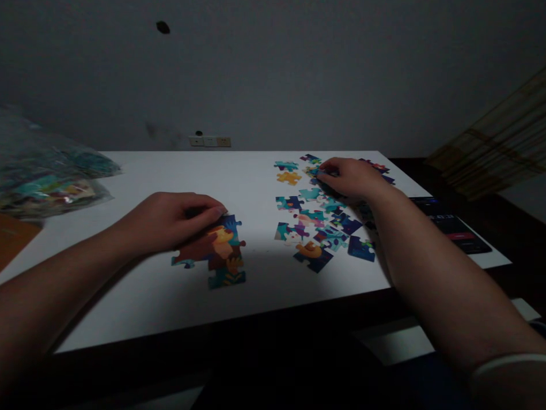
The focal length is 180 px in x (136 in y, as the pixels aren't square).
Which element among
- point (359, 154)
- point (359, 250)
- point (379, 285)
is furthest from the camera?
point (359, 154)

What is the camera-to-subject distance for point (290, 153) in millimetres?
485

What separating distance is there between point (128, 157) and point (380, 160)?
633 mm

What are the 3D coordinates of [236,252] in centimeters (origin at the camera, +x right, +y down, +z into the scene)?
(-5.2, 9.2, 26.5)

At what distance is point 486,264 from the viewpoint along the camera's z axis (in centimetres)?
27.3

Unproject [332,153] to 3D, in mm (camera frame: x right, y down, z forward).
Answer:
(180, -203, 523)

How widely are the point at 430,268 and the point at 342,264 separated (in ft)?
0.341

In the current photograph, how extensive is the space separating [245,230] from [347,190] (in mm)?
199

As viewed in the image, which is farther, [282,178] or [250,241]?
[282,178]

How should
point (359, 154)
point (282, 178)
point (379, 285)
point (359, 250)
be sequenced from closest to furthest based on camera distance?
point (379, 285) → point (359, 250) → point (282, 178) → point (359, 154)

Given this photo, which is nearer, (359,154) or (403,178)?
(403,178)

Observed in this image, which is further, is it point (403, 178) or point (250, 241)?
point (403, 178)

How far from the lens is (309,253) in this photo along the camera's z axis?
0.883 ft

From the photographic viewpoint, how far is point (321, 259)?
263mm

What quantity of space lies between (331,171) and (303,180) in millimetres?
65

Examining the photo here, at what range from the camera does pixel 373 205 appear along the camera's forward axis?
10.71 inches

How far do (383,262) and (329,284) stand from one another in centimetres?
9.7

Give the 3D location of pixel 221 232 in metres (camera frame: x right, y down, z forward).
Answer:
(-0.081, 0.058, 0.288)

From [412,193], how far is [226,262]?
43.5 cm

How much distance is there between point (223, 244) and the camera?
274mm

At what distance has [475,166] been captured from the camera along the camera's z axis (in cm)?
135.3

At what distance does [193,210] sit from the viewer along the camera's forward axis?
238 mm

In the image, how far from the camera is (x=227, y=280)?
0.237m
